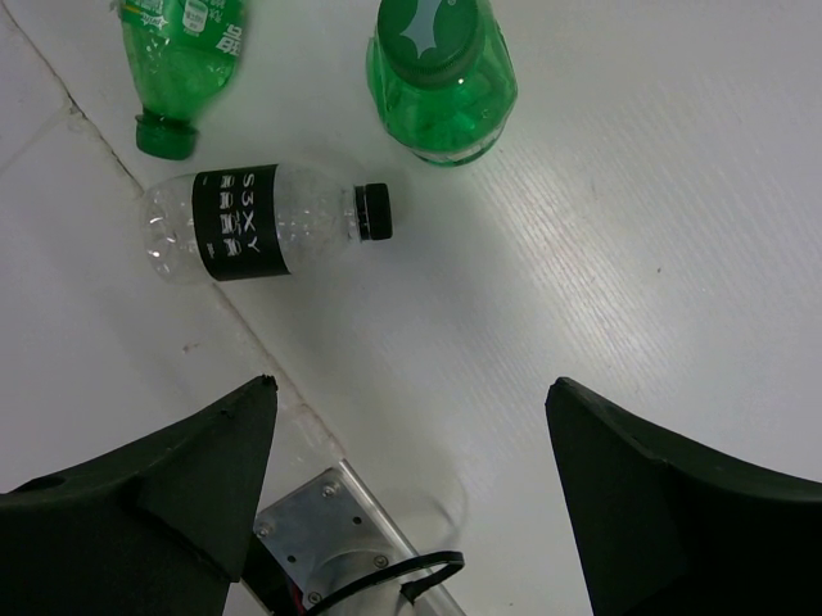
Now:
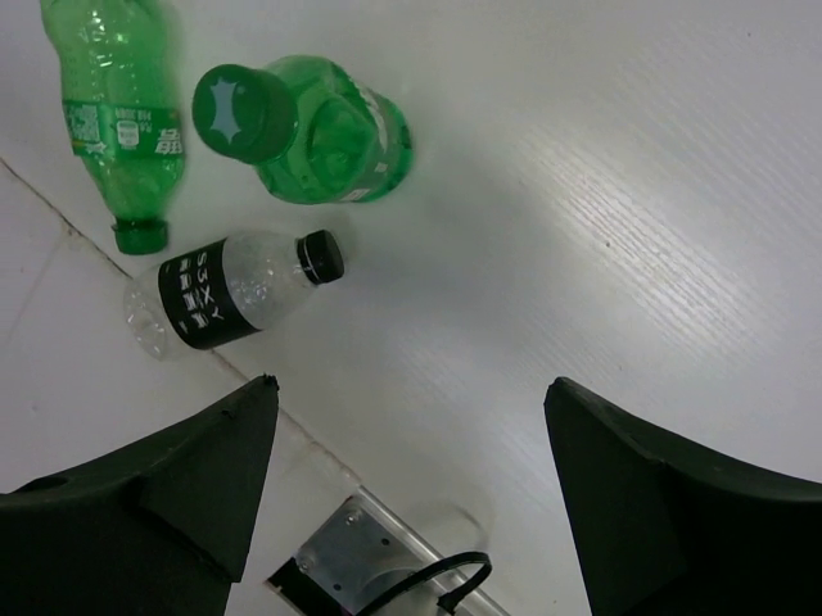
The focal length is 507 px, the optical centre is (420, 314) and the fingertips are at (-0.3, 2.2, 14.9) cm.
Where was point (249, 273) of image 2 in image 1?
[300, 209]
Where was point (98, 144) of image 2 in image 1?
[158, 17]
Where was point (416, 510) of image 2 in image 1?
[392, 494]
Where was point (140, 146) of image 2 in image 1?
[203, 35]
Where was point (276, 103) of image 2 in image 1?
[481, 28]
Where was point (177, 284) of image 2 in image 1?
[216, 201]
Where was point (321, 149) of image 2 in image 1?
[460, 101]
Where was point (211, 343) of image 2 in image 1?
[233, 275]
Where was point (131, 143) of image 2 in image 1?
[195, 28]
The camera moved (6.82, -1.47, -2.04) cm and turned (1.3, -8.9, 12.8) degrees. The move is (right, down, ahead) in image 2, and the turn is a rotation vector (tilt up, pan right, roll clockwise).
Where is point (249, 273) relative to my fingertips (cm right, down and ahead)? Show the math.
In image 1: (300, 209)
Lens distortion: small
Corrected for the turn = (300, 209) rotated by (-1.3, 8.9, -12.8) degrees = (362, 243)
Shift in x = 362 - 249 = 113 px
Pixels from centre = 362 - 420 = -58 px
Depth = (focal length · move right - pixels from centre · move ahead) / shift = (507 · 6.82 - (-58) · (-2.04)) / 113 = (3457.74 - 118.32) / 113 = 3339.42 / 113 = 29.6 cm
Right of the camera = (x - centre x) · depth / focal length = (249 - 420) · 29.6 / 507 = -10.0 cm
Down from the camera = (y - centre y) · depth / focal length = (273 - 314) · 29.6 / 507 = -2.4 cm
From the fingertips = (right, down, depth) - fingertips = (-10.0, -2.4, 29.6) - (-0.3, 2.2, 14.9) = (-9.7, -4.6, 14.7) cm
Between the fingers? no
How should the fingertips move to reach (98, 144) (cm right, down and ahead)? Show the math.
In image 1: (158, 17)
Lens distortion: small
Corrected for the turn = (158, 17) rotated by (-1.3, 8.9, -12.8) degrees = (201, 104)
Shift in x = 201 - 98 = 103 px
Pixels from centre = 201 - 420 = -219 px
Depth = (focal length · move right - pixels from centre · move ahead) / shift = (507 · 6.82 - (-219) · (-2.04)) / 103 = (3457.74 - 446.76) / 103 = 3010.98 / 103 = 29.2 cm
Right of the camera ≈ -18.8 cm
Down from the camera ≈ -9.9 cm
From the fingertips = (right, down, depth) - fingertips = (-18.8, -9.9, 29.2) - (-0.3, 2.2, 14.9) = (-18.5, -12.1, 14.3) cm
Between the fingers? no
